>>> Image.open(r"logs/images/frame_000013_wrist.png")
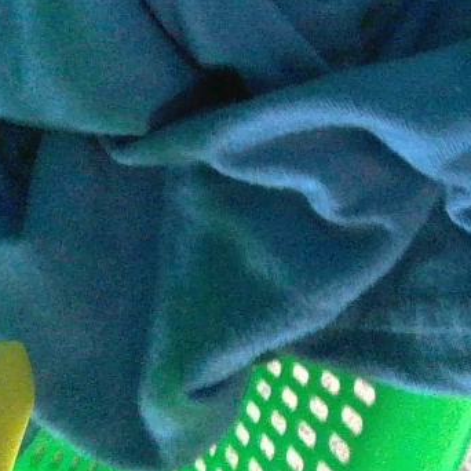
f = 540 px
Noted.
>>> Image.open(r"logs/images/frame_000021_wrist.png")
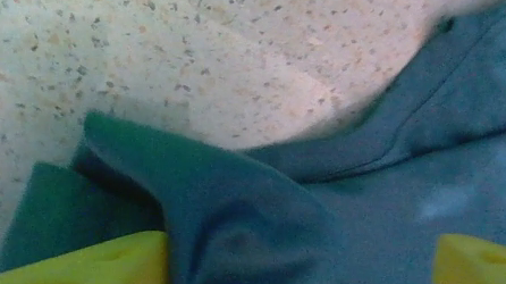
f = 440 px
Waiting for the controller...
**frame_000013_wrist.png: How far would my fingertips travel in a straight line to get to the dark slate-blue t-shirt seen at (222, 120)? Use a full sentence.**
From the end effector fingertips to the dark slate-blue t-shirt seen at (222, 120) it is 4.6 centimetres.

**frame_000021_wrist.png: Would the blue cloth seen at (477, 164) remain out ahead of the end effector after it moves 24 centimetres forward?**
No

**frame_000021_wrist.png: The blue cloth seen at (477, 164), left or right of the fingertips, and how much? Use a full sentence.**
Laterally, the blue cloth seen at (477, 164) lies away from the gripper tips by 8.8 centimetres to the right.

